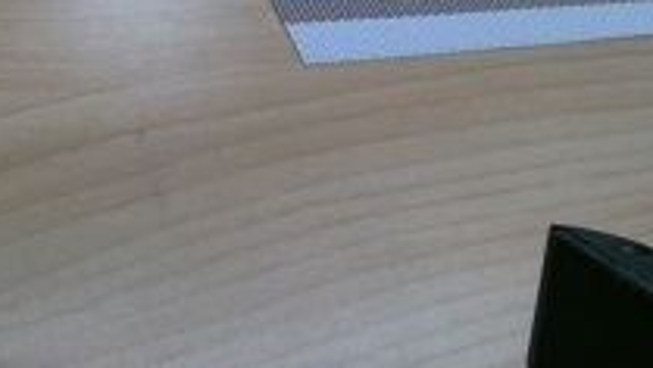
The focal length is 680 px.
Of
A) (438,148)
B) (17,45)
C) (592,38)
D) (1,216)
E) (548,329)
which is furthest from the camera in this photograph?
(592,38)

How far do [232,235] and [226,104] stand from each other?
0.116 feet

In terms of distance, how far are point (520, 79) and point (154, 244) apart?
0.11 m

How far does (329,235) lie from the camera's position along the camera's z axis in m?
0.14

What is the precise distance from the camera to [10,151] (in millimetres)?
129

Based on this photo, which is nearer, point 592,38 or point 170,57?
point 170,57

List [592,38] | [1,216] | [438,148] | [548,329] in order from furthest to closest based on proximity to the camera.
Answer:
[592,38] > [438,148] > [1,216] > [548,329]

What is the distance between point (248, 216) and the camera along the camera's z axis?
0.452 feet

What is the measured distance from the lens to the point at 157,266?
0.408 feet

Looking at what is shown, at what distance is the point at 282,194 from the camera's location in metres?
0.14

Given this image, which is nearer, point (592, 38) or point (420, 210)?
point (420, 210)

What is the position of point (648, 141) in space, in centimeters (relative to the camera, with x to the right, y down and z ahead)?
(8.0, -1.0, 19.2)

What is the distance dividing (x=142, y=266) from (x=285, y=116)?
0.05 m

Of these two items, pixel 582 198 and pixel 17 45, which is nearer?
pixel 17 45

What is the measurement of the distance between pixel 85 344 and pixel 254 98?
0.236ft

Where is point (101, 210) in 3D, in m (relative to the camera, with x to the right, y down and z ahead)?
(-0.044, 0.005, 0.127)

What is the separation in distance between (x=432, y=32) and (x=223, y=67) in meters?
0.06

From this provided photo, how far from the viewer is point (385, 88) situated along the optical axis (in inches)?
6.86

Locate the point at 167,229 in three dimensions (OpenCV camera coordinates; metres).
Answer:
(-0.031, 0.009, 0.130)

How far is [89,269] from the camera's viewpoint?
0.391ft

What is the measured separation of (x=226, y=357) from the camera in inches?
4.65

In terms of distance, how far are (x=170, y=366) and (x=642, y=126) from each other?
0.14 meters

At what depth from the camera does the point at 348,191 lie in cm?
15.0
